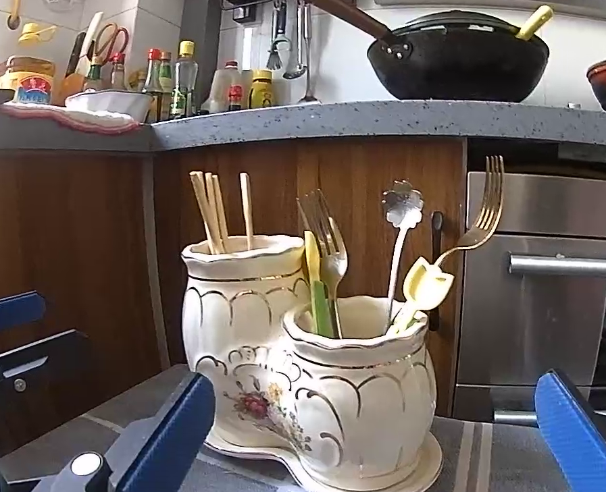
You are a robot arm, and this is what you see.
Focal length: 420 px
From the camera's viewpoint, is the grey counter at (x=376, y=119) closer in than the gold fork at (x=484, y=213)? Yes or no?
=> no
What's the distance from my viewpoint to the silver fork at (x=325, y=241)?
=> 269 millimeters
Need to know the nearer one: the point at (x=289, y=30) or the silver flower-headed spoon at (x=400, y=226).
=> the silver flower-headed spoon at (x=400, y=226)
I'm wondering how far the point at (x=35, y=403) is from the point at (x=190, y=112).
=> 692 millimeters
